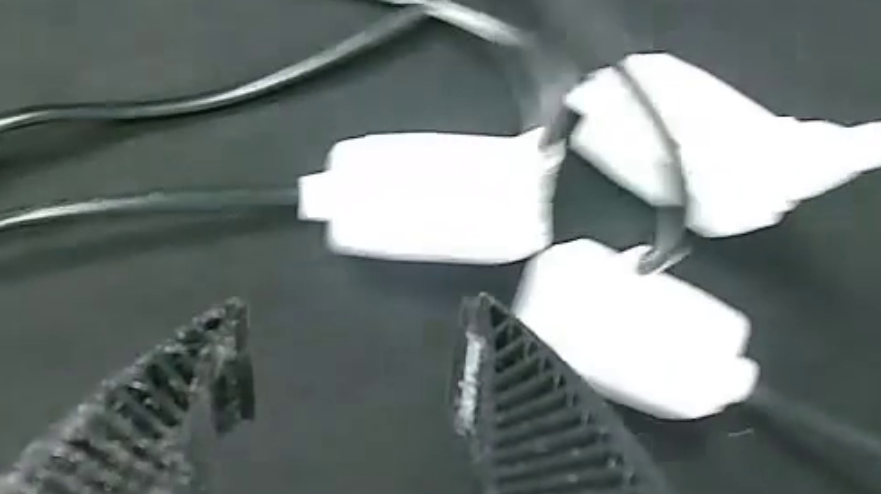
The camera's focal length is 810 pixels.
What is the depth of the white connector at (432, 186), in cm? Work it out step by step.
Actual size ~ 3.2 cm
Endpoints: (430, 133), (435, 261)
Size in pixels = sqrt((435 - 430)**2 + (261 - 133)**2) = 128 px
Depth = focal length * actual size / size in pixels = 810 * 3.2 / 128 = 20.2 cm
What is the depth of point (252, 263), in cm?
20.8
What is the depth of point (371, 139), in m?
0.20
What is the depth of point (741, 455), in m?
0.21
